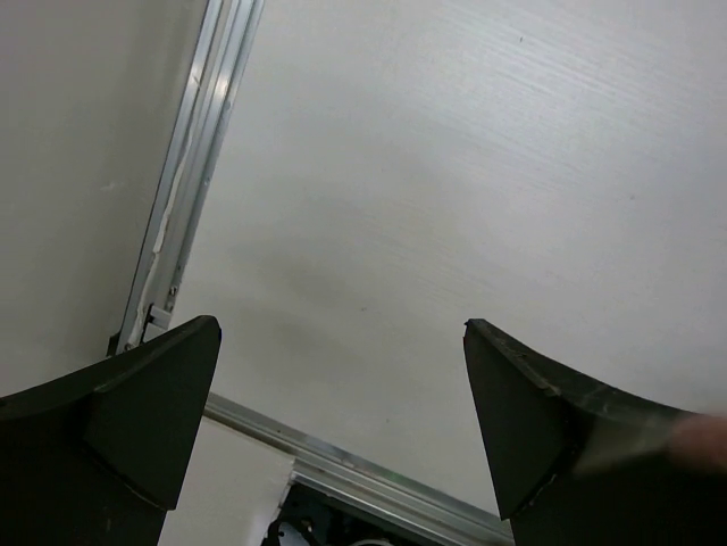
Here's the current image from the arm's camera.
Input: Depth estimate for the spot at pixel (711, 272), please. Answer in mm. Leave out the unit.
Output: 325
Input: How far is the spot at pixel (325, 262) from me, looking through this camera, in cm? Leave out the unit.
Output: 36.6
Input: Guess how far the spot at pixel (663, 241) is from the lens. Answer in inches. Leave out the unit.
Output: 12.8
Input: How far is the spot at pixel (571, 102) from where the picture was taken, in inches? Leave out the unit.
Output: 12.2
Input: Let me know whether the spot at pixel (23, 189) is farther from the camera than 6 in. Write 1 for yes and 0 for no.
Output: 1
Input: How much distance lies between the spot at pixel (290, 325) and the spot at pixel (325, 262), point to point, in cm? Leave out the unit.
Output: 6.5
